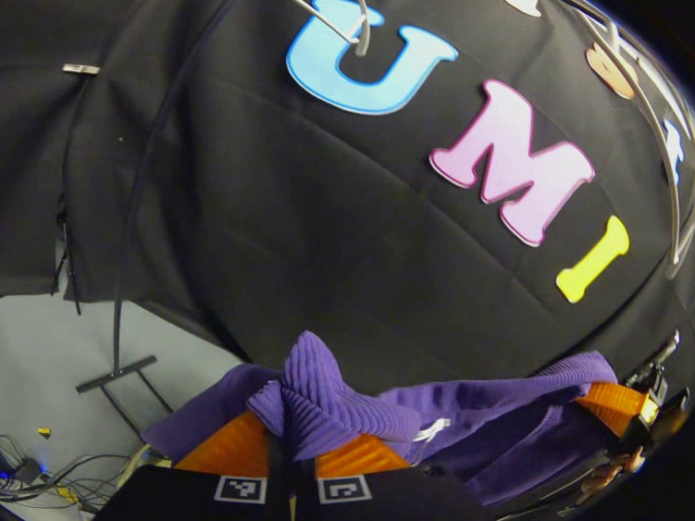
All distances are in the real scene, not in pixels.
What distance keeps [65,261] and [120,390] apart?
66.6cm

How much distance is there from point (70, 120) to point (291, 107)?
2.215 feet

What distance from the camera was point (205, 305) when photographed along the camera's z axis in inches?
37.04

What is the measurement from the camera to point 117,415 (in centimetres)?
64.7

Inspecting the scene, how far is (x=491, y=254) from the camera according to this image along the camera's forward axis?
647 millimetres

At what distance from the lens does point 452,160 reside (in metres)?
0.572

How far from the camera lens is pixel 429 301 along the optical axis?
2.409 ft

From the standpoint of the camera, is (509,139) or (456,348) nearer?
(509,139)

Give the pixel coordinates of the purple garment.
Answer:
(484,427)

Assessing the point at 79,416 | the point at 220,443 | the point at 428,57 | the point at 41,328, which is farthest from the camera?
the point at 41,328

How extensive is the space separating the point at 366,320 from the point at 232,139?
2.087ft

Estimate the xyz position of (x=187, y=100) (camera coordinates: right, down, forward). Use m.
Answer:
(-0.378, -0.468, 0.563)

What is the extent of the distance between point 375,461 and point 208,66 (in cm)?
81.3

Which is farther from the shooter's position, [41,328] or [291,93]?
[41,328]

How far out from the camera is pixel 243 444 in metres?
0.086

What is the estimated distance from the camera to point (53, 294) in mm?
786

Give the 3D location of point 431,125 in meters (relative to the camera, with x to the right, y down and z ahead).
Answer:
(0.188, -0.313, 0.543)

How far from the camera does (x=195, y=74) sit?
1.706ft
